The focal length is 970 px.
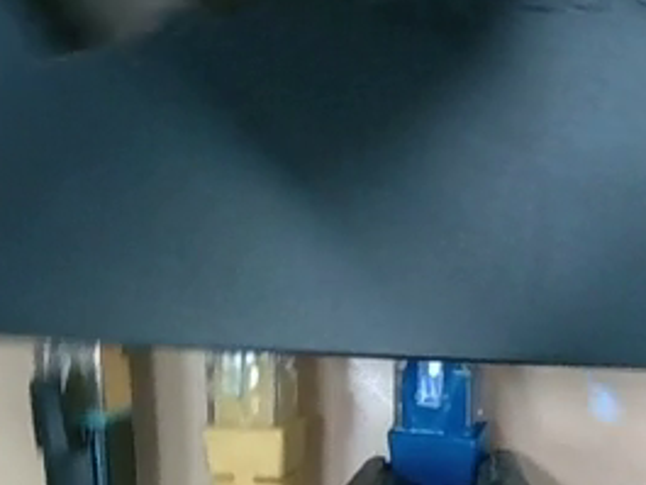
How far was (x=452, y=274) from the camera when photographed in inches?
4.79

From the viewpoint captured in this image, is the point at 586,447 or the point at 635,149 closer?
the point at 635,149

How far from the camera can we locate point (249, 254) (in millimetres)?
128

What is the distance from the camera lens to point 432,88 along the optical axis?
122mm

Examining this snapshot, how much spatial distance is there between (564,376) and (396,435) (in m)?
0.027

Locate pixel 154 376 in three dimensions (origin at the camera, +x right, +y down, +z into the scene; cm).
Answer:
(-2.7, 2.2, 16.2)

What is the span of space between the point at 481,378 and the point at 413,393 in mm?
14

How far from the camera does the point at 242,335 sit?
129 millimetres

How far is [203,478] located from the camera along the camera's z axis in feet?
0.524

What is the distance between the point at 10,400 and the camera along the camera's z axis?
0.174 metres

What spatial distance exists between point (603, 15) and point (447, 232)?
0.032 metres

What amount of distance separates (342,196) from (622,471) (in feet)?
0.191

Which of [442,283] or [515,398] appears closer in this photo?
[442,283]

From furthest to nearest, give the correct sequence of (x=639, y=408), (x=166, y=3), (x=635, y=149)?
(x=639, y=408)
(x=635, y=149)
(x=166, y=3)

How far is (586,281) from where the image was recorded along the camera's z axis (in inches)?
4.57

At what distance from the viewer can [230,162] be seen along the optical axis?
5.07 inches

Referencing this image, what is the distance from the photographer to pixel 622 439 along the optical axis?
136 millimetres

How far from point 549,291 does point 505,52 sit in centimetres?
3.0

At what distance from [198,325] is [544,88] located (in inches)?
2.13

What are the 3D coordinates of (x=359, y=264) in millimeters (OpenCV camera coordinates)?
(5, 3, 125)

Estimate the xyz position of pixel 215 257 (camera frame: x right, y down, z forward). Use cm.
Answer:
(-1.4, 0.2, 12.9)

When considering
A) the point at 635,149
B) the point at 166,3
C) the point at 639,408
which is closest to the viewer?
the point at 166,3

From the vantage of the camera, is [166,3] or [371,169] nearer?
[166,3]
